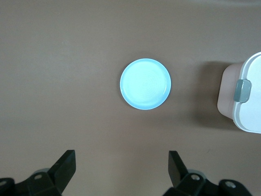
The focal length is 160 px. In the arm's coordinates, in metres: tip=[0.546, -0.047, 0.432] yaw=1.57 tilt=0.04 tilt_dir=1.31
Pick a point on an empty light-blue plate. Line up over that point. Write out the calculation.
Empty light-blue plate: pixel (145, 84)
Going straight down, the gripper lands at: (125, 104)
Error right in the image ≈ 0.078 m
Error up in the image ≈ 0.076 m
Image right, in the arm's axes = (cos(yaw), sin(yaw)) = (cos(1.57), sin(1.57)) = (0.001, 1.000)
Image up, in the arm's axes = (-sin(yaw), cos(yaw)) = (-1.000, 0.001)
Move = error right * image right + error up * image up = 0.078 * (0.001, 1.000) + 0.076 * (-1.000, 0.001) = (-0.076, 0.078) m
New position = tip + move = (0.546, -0.047) + (-0.076, 0.078) = (0.470, 0.031) m
Length of the move = sqrt((-0.076)^2 + 0.078^2) = 0.109 m
Lined up already (within 0.02 m)? 0.109 >= 0.02, so no
